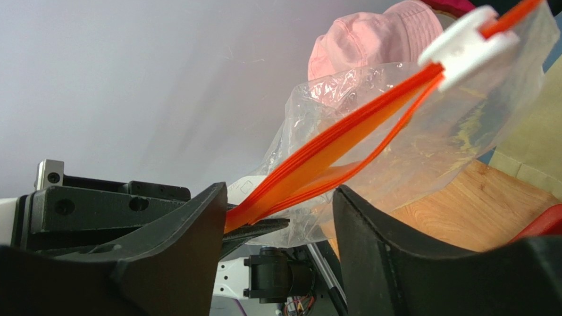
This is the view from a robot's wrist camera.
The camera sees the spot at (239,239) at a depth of 0.192 m.
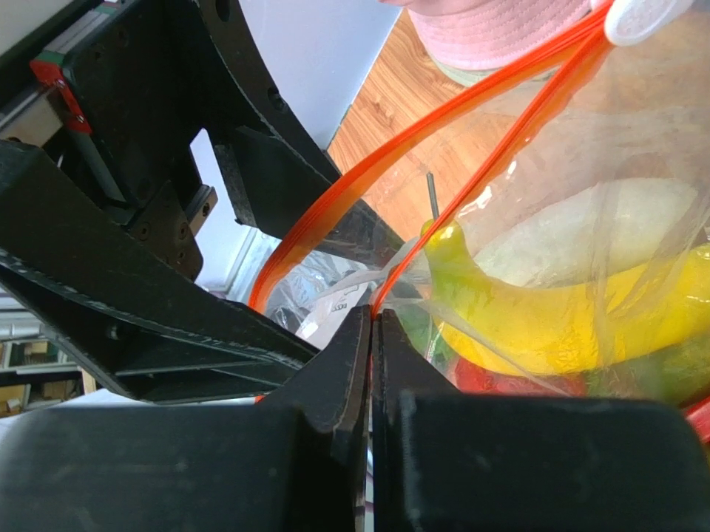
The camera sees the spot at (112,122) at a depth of 0.130 m.
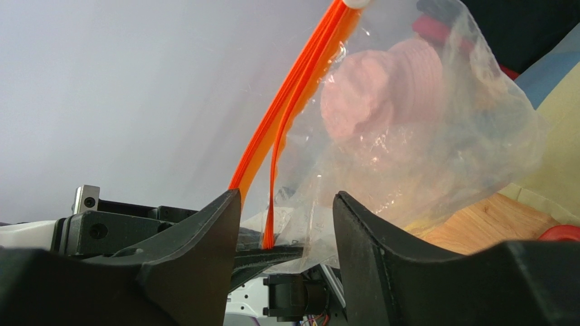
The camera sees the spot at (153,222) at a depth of 0.163 m.
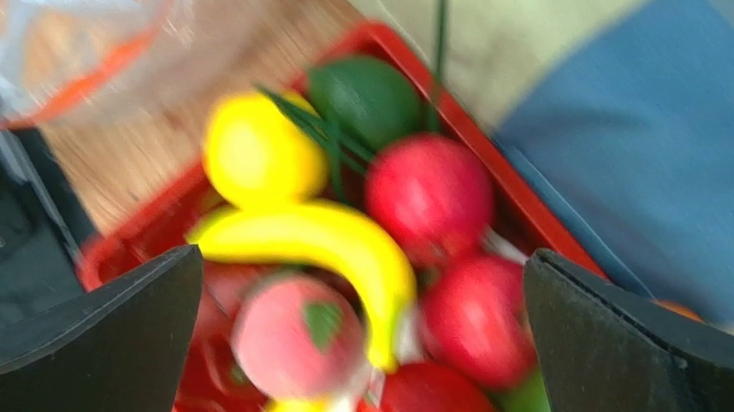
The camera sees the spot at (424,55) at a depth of 0.379 m.
